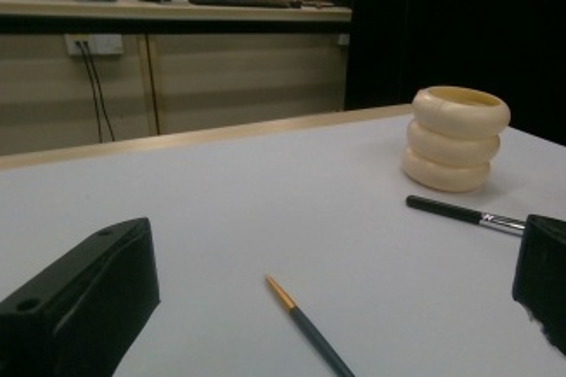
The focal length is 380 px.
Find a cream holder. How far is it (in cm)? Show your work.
Position in the image: (461, 115)
Edge pixels: (407, 129), (496, 148)
Size in pixels = sqrt((496 - 407)^2 + (148 - 129)^2) = 91 px
True size ≈ 9.6 cm
Distance = focal length * true size / size in pixels = 380 * 9.6 / 91 = 40.1 cm
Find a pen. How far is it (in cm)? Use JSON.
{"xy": [298, 317], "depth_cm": 24.8}
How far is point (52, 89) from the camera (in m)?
1.275
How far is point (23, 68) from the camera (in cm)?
120.7
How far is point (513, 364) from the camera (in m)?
0.234
